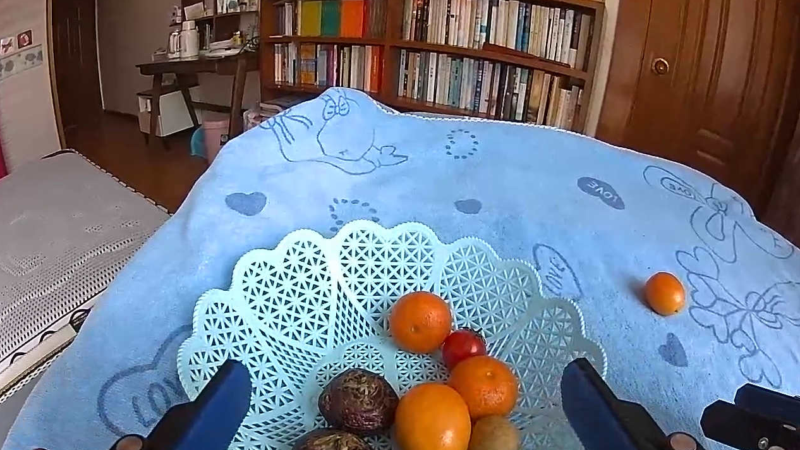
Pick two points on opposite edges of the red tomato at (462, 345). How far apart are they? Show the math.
Physical size ~ 2.7 cm
Opposite edges: (442, 354), (482, 337)
Apparent size = sqrt((482 - 442)**2 + (354 - 337)**2) = 43 px
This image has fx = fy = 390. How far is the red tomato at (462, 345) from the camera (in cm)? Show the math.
Distance from the camera = focal length * physical size / apparent size = 390 * 2.7 / 43 = 24.5 cm
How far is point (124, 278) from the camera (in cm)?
21.8
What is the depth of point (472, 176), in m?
0.470
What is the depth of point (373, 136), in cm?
50.0
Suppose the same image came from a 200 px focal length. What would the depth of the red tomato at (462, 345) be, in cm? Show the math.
Distance from the camera = focal length * physical size / apparent size = 200 * 2.7 / 43 = 12.6 cm
